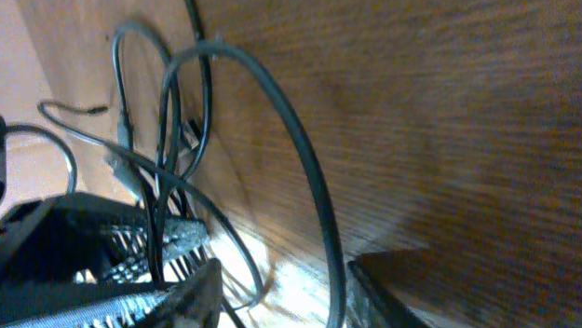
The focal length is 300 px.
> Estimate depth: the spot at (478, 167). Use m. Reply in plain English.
Along the camera's viewing axis, the spot at (478, 167) is 0.061 meters out.
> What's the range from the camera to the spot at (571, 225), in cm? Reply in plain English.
The range from the camera to the spot at (571, 225) is 5.2 centimeters.
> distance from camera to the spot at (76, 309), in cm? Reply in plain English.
From the viewpoint of this photo, the spot at (76, 309) is 11.1 centimeters away.
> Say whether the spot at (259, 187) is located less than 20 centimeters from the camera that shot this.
yes
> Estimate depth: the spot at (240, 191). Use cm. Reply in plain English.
The distance between the lens and the spot at (240, 191) is 13.9 centimeters.
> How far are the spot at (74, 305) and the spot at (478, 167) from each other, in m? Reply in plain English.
Measured in 3D, the distance from the spot at (74, 305) to the spot at (478, 167) is 0.140 meters.
